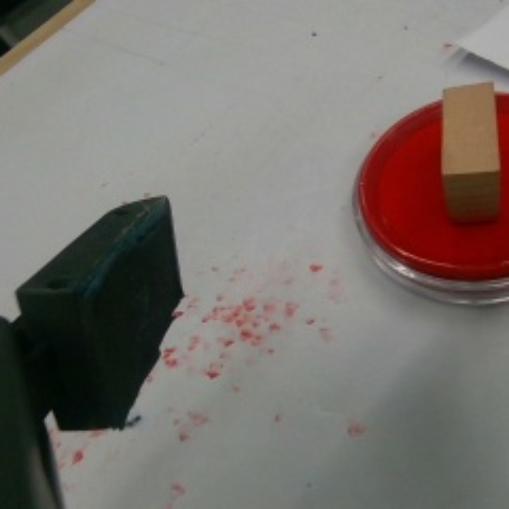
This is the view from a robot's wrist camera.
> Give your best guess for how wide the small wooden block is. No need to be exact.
14 mm
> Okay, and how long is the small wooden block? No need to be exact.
40 mm
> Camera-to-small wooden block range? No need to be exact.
122 mm
